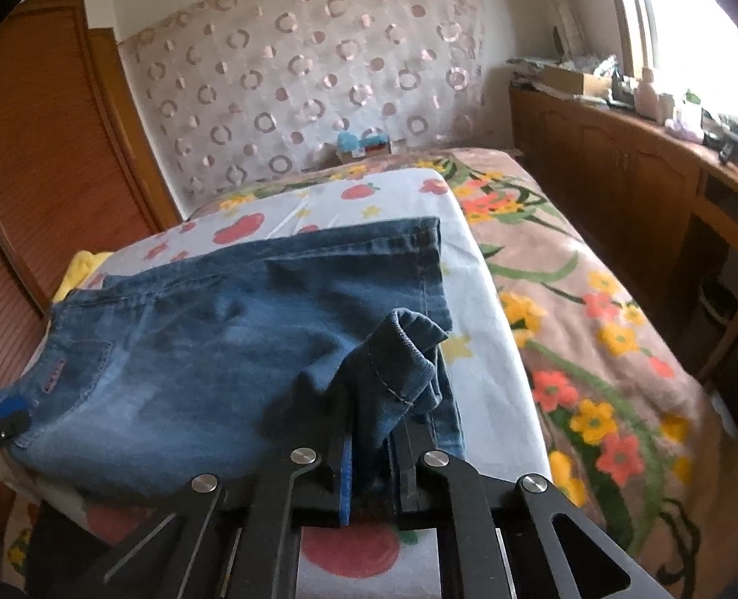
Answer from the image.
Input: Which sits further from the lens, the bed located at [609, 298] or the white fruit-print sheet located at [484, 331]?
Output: The bed
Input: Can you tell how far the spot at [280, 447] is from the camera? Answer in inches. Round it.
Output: About 5 in
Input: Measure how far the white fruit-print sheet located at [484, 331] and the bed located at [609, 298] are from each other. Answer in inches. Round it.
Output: About 19 in
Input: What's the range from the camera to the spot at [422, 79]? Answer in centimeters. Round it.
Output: About 159 cm
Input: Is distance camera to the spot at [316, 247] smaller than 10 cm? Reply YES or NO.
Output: NO
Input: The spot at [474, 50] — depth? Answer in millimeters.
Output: About 1429 mm
